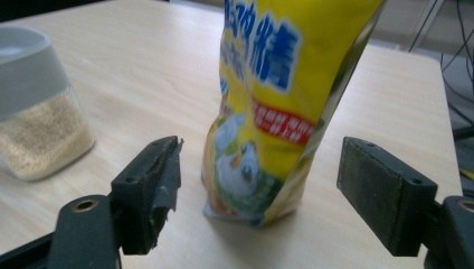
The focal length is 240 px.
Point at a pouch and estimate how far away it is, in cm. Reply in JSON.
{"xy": [280, 105], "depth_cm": 9.6}
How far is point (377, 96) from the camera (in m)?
0.319
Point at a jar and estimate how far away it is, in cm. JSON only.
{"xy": [38, 105], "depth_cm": 18.3}
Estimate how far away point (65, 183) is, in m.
0.217
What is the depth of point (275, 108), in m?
0.097
